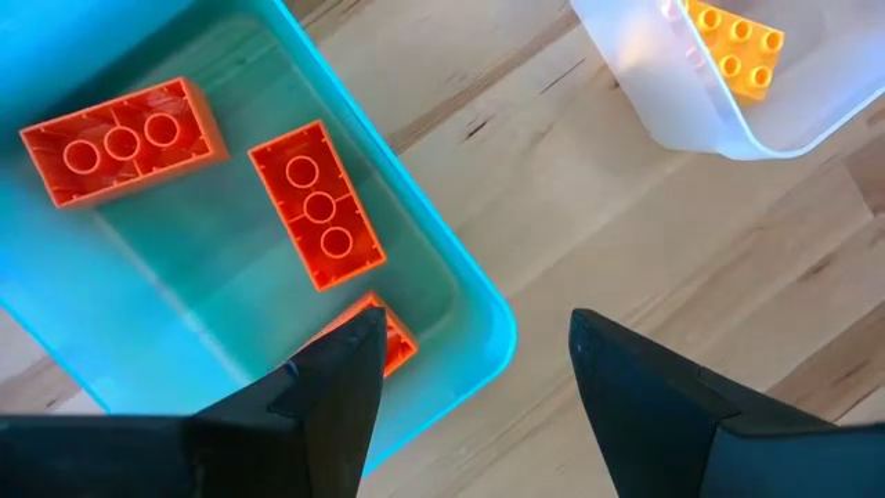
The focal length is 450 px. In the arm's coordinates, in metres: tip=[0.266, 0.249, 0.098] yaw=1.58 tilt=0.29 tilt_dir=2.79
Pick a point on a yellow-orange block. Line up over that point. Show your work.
Yellow-orange block: at (744, 43)
Where the gripper would land: (443, 275)
Offset right in the image ≈ 0.135 m
Offset up in the image ≈ 0.106 m
Image right, in the arm's axes = (cos(yaw), sin(yaw)) = (cos(1.58), sin(1.58)) = (-0.009, 1.000)
Image up, in the arm's axes = (-sin(yaw), cos(yaw)) = (-1.000, -0.009)
Move = offset right × image right + offset up × image up = 0.135 × (-0.009, 1.000) + 0.106 × (-1.000, -0.009) = (-0.107, 0.134) m
Target = tip + move = (0.266, 0.249) + (-0.107, 0.134) = (0.159, 0.383) m
Length of the move = √((-0.107)² + 0.134²) = 0.171 m
Already lined up (within 0.02 m)? 0.171 ≥ 0.02, so no
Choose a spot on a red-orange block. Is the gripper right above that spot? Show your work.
Red-orange block: at (302, 173)
Where the gripper would land: (443, 275)
Offset right in the image ≈ -0.061 m
Offset up in the image ≈ 0.047 m
Image right, in the arm's axes = (cos(yaw), sin(yaw)) = (cos(1.58), sin(1.58)) = (-0.009, 1.000)
Image up, in the arm's axes = (-sin(yaw), cos(yaw)) = (-1.000, -0.009)
Move = offset right × image right + offset up × image up = -0.061 × (-0.009, 1.000) + 0.047 × (-1.000, -0.009) = (-0.046, -0.061) m
Target = tip + move = (0.266, 0.249) + (-0.046, -0.061) = (0.220, 0.188) m
Length of the move = √((-0.046)² + (-0.061)²) = 0.076 m
Lined up (within 0.02 m)? 0.076 ≥ 0.02, so no
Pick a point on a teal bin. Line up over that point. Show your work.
Teal bin: at (158, 289)
Where the gripper would land: (443, 275)
Offset right in the image ≈ -0.131 m
Offset up in the image ≈ -0.005 m
Image right, in the arm's axes = (cos(yaw), sin(yaw)) = (cos(1.58), sin(1.58)) = (-0.009, 1.000)
Image up, in the arm's axes = (-sin(yaw), cos(yaw)) = (-1.000, -0.009)
Move = offset right × image right + offset up × image up = -0.131 × (-0.009, 1.000) + (-0.005) × (-1.000, -0.009) = (0.006, -0.131) m
Target = tip + move = (0.266, 0.249) + (0.006, -0.131) = (0.272, 0.118) m
Length of the move = √(0.006² + (-0.131)²) = 0.131 m
Already lined up (within 0.02 m)? 0.131 ≥ 0.02, so no
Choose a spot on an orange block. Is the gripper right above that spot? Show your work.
Orange block: at (136, 140)
Where the gripper would land: (443, 275)
Offset right in the image ≈ -0.126 m
Offset up in the image ≈ 0.059 m
Image right, in the arm's axes = (cos(yaw), sin(yaw)) = (cos(1.58), sin(1.58)) = (-0.009, 1.000)
Image up, in the arm's axes = (-sin(yaw), cos(yaw)) = (-1.000, -0.009)
Move = offset right × image right + offset up × image up = -0.126 × (-0.009, 1.000) + 0.059 × (-1.000, -0.009) = (-0.058, -0.127) m
Target = tip + move = (0.266, 0.249) + (-0.058, -0.127) = (0.208, 0.122) m
Length of the move = √((-0.058)² + (-0.127)²) = 0.140 m
Lined up (within 0.02 m)? 0.140 ≥ 0.02, so no
